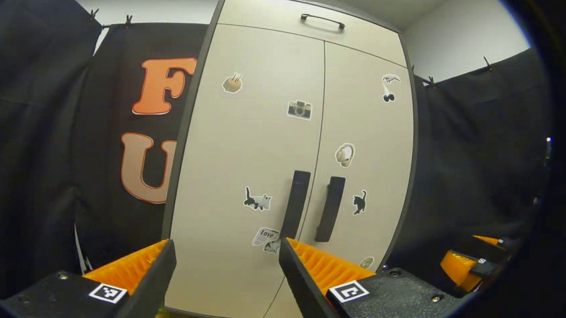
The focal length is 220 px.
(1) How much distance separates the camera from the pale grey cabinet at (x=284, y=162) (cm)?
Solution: 40.6 cm
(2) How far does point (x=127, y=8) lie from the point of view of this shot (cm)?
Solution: 77.3 cm
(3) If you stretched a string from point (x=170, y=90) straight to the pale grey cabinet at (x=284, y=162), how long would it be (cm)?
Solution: 73.1 cm
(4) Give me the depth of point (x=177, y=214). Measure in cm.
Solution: 35.7 cm
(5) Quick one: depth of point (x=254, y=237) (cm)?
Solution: 39.3 cm
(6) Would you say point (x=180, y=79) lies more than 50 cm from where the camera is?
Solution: Yes
